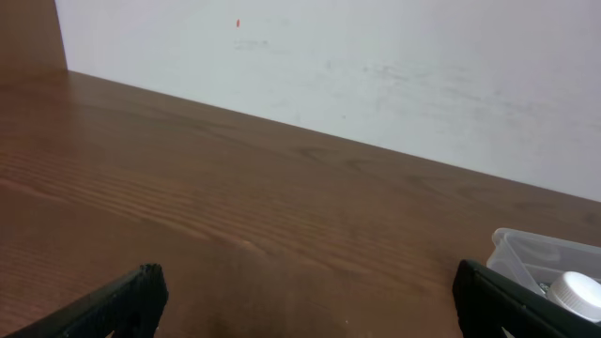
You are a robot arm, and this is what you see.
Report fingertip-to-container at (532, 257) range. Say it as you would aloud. twenty-nine centimetres
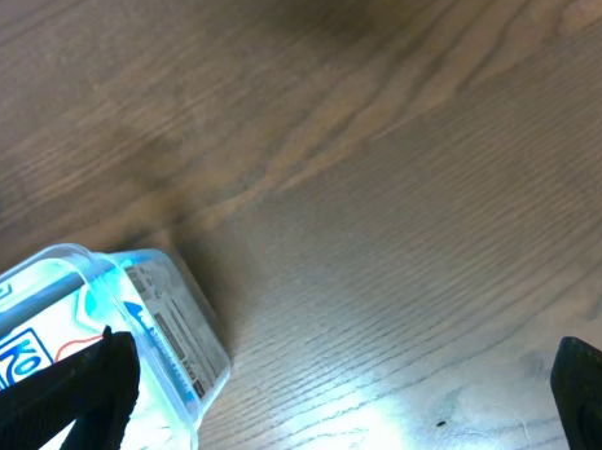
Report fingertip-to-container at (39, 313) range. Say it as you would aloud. twenty-eight centimetres
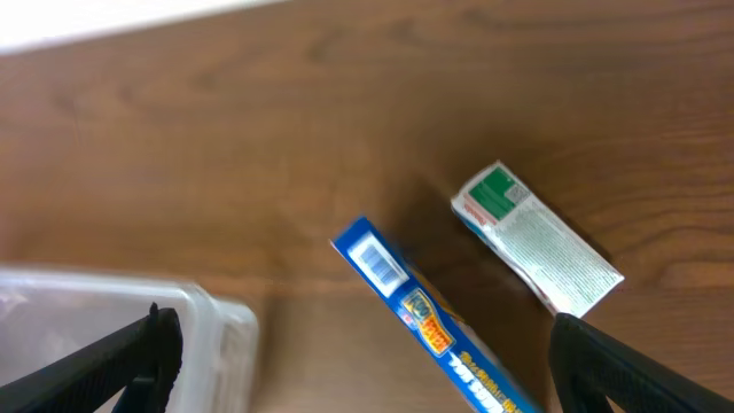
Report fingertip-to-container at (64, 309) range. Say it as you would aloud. forty-one centimetres
